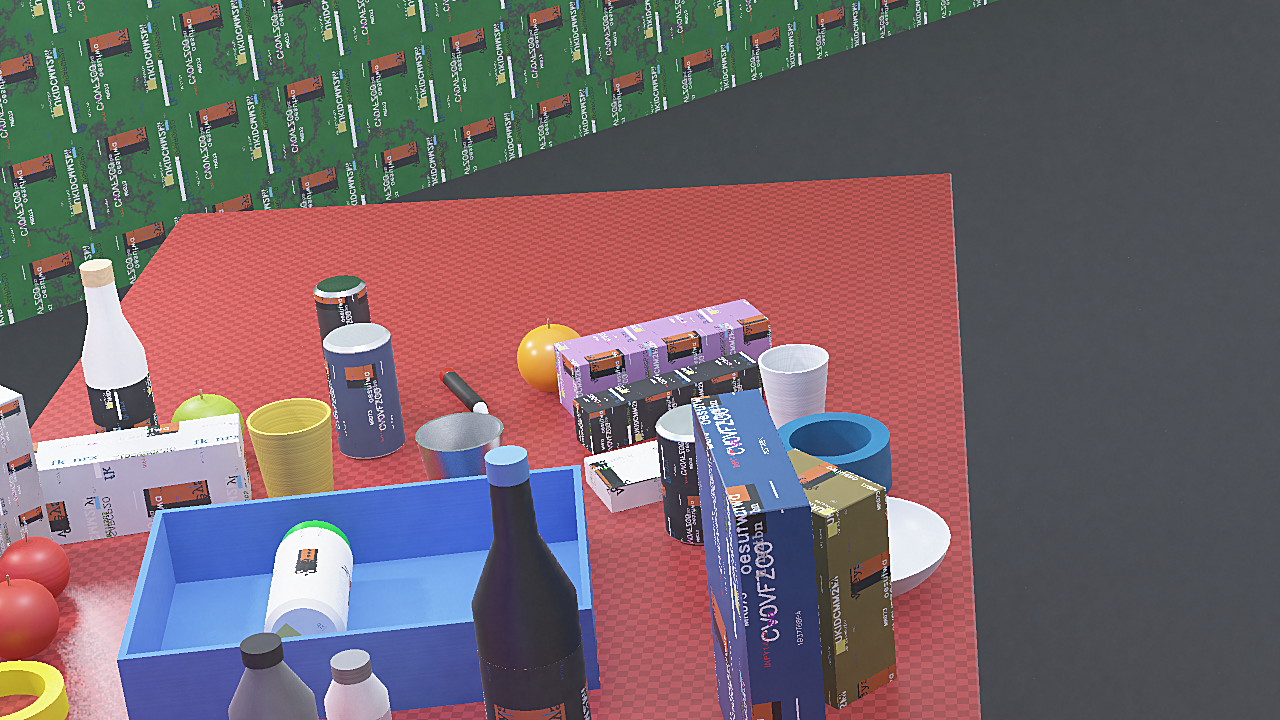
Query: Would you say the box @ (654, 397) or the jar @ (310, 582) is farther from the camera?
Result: the box
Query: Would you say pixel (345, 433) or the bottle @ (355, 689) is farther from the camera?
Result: pixel (345, 433)
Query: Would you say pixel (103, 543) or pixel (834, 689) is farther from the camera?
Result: pixel (103, 543)
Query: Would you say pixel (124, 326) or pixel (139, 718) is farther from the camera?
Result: pixel (124, 326)
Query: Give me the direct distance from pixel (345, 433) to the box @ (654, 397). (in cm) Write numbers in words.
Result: thirty centimetres
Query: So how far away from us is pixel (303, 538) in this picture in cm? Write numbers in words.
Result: two hundred seventeen centimetres
